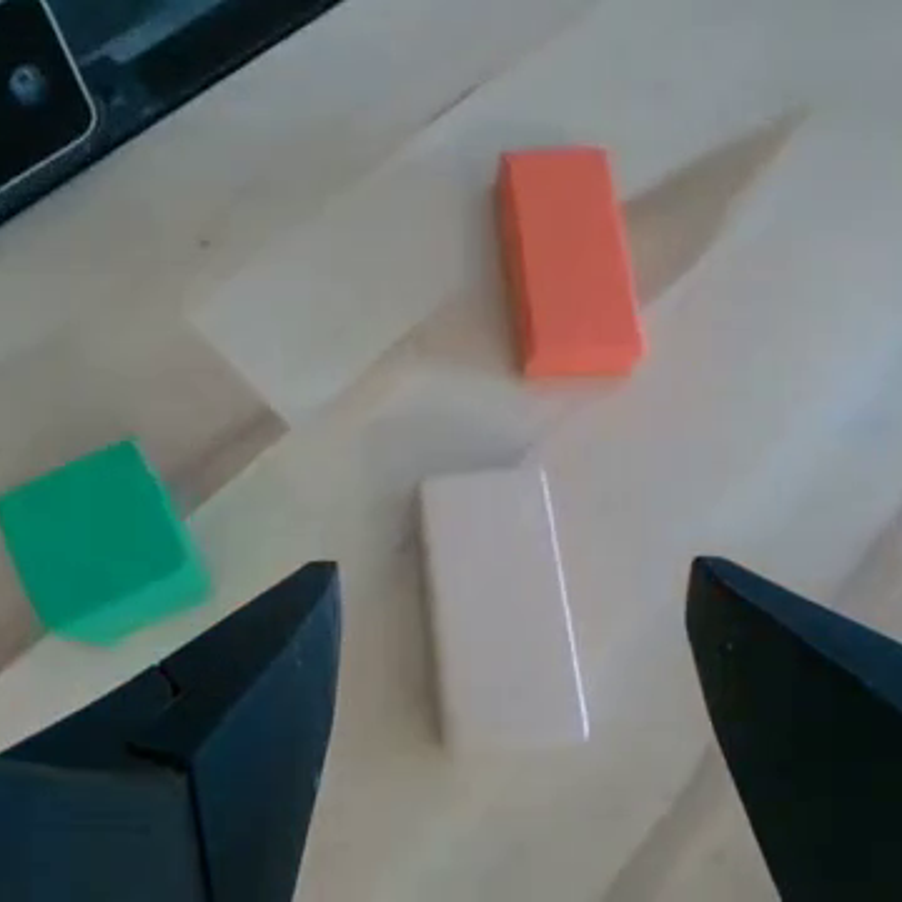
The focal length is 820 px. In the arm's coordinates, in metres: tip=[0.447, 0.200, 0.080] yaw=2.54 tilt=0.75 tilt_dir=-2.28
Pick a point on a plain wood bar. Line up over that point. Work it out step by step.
Plain wood bar: at (504, 602)
Spot straight below the gripper: (463, 665)
Gap right in the image ≈ 0.009 m
Gap up in the image ≈ 0.013 m
Image right, in the arm's axes = (cos(yaw), sin(yaw)) = (cos(2.54), sin(2.54)) = (-0.824, 0.566)
Image up, in the arm's axes = (-sin(yaw), cos(yaw)) = (-0.566, -0.824)
Move = gap right * image right + gap up * image up = 0.009 * (-0.824, 0.566) + 0.013 * (-0.566, -0.824) = (-0.015, -0.006) m
Goal = tip + move = (0.447, 0.200) + (-0.015, -0.006) = (0.432, 0.194) m
Distance to move = sqrt((-0.015)^2 + (-0.006)^2) = 0.016 m
Lined up already (within 0.02 m)? 0.016 < 0.02, so yes
